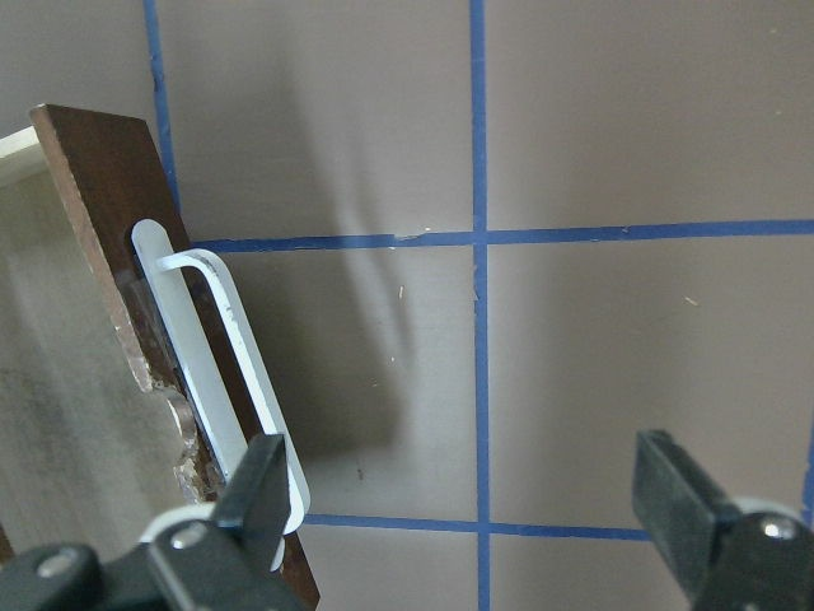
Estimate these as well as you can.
Prompt: Is the long white bar handle located at (162, 264) less than 150 mm from where the fingers end? Format: JSON
Response: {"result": false}

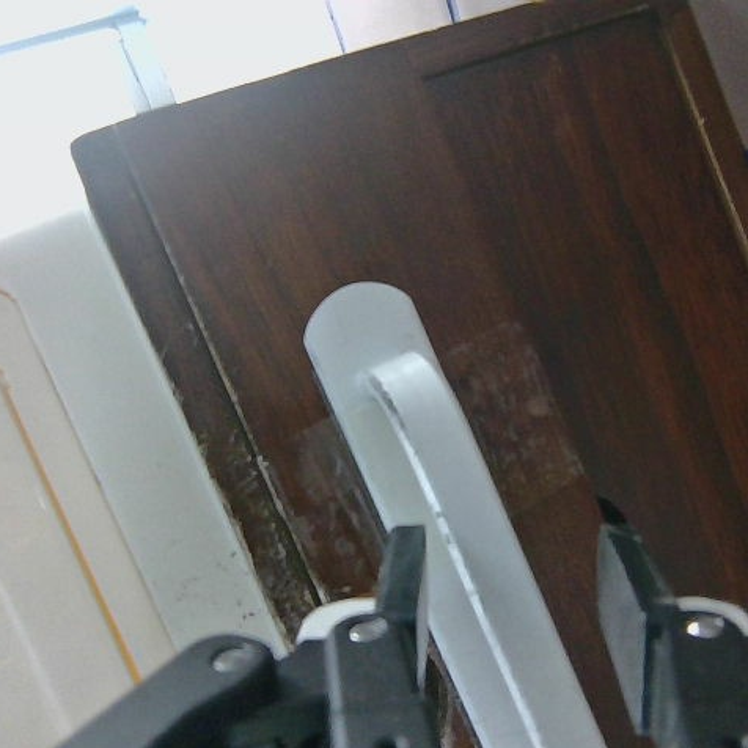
Prompt: Is the white handle located at (401, 417) less than 20 mm from where the fingers end? Format: JSON
Response: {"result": false}

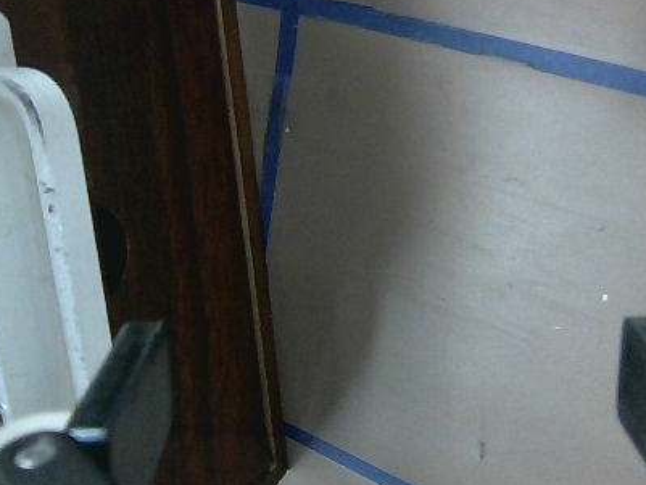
Prompt: Is the white handle located at (7, 116) less than 67 mm from where the fingers end? Format: JSON
Response: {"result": false}

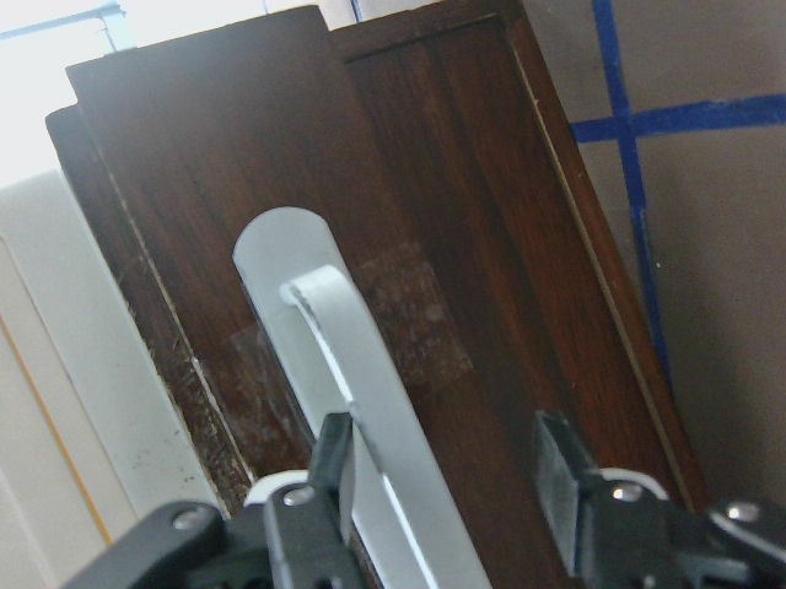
Prompt: Is the white handle located at (317, 322) less than 30 mm from where the fingers end? Format: JSON
Response: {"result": false}

